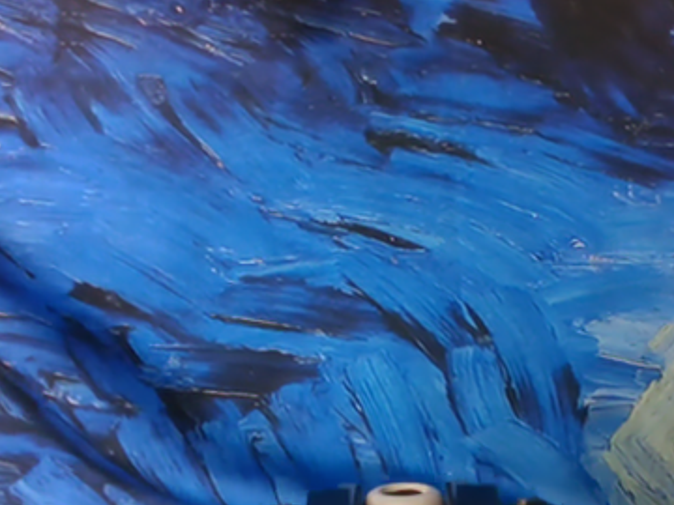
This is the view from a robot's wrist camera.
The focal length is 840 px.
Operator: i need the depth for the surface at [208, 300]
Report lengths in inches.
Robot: 16.7 inches
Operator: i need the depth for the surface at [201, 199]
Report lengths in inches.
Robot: 16.8 inches
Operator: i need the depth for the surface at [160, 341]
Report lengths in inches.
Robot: 16.7 inches
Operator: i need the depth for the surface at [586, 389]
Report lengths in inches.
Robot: 16.1 inches
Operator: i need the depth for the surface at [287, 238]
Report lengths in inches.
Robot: 16.6 inches
